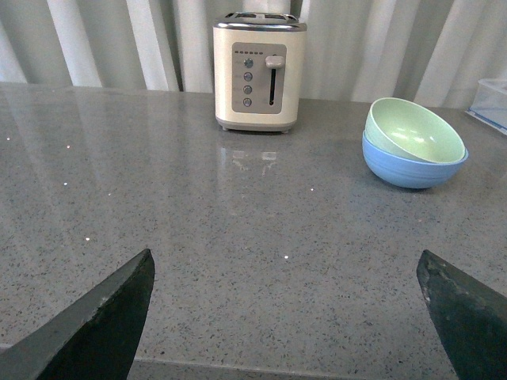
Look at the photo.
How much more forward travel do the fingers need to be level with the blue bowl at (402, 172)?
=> 27.5 cm.
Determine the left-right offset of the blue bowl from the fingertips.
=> 17.6 cm right.
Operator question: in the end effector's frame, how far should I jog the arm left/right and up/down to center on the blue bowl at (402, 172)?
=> 17.6 cm right / 10.2 cm down.
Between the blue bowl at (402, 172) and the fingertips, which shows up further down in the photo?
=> The fingertips.
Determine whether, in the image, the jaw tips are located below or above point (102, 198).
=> Below.
